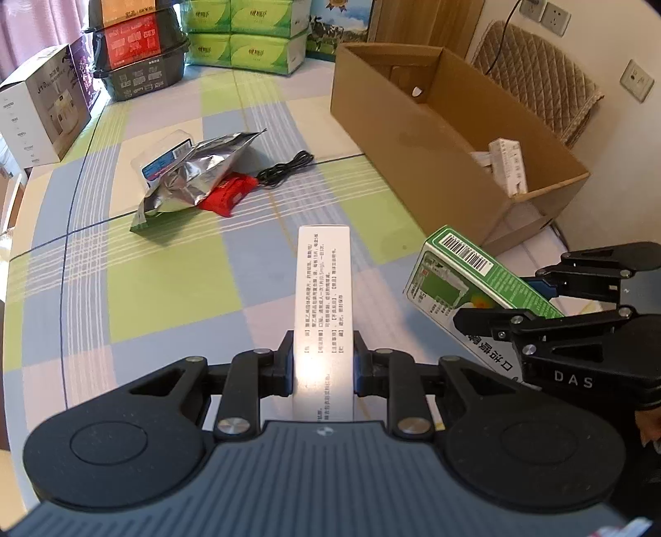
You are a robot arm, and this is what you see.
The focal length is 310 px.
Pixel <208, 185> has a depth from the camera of 33.4 centimeters.
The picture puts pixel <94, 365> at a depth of 24.0 centimeters.
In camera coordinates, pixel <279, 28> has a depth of 44.0 centimeters.
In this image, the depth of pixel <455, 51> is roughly 80.0 centimeters.
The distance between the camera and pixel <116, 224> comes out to 32.4 centimeters.
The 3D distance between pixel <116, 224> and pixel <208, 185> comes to 13.6 centimeters.
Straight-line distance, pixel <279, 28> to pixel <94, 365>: 59.2 centimeters.
